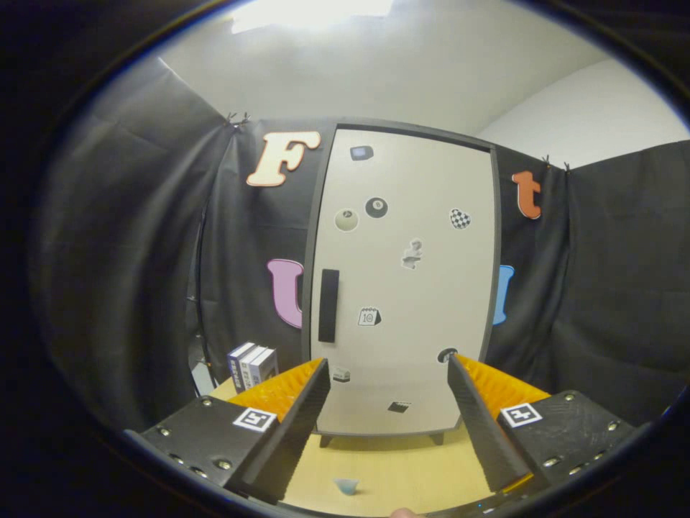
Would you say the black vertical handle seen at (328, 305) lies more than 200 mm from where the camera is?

yes

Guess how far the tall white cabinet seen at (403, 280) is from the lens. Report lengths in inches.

I'd estimate 16.0 in.

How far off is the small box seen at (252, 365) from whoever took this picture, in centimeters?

Somewhere near 60.1 cm.

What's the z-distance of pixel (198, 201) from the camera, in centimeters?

Estimated at 84.0 cm.

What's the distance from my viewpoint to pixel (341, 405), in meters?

It's 0.427 m away.

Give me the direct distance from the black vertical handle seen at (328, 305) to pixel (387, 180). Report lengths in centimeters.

About 28.2 cm apart.

